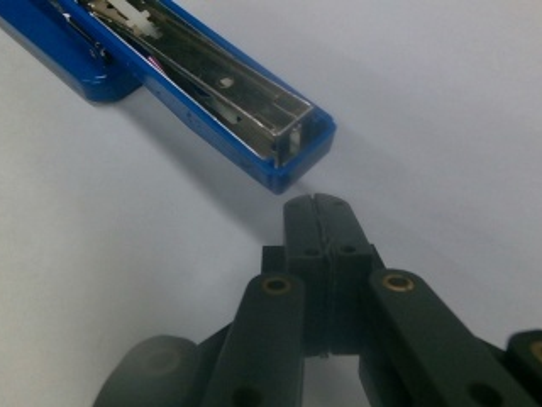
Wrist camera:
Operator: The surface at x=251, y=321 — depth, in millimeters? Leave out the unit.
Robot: 61
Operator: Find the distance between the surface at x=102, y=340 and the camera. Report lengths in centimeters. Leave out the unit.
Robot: 10.7
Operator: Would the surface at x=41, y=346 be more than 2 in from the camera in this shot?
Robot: Yes.
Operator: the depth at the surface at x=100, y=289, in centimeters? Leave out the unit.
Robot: 11.3
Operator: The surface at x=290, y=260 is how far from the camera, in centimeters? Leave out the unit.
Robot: 7.6
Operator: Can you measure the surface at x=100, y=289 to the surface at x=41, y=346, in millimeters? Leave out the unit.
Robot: 21
